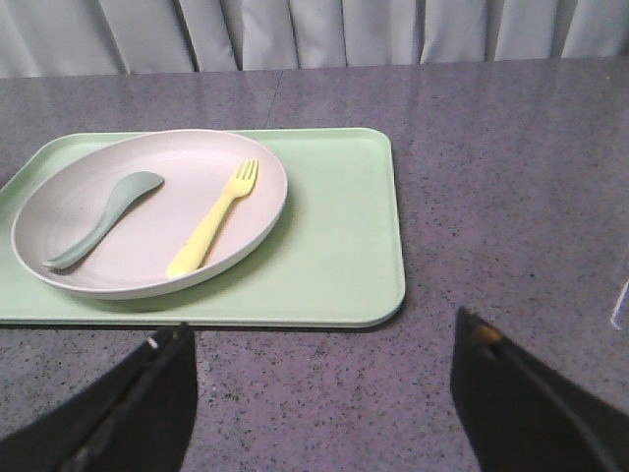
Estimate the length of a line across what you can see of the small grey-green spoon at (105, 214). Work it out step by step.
Real span ≈ 12.7 cm
Edges: (50, 267), (150, 172)
Apparent span = sqrt((150 - 50)^2 + (267 - 172)^2) = 138 px
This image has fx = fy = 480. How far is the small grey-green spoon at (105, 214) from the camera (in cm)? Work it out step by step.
Distance = focal length * real span / apparent span = 480 * 12.7 / 138 = 44.2 cm
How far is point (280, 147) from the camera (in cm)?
51.9
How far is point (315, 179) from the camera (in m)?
0.47
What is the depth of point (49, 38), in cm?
69.9
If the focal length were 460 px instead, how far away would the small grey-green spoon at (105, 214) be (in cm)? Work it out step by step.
Distance = focal length * real span / apparent span = 460 * 12.7 / 138 = 42.3 cm
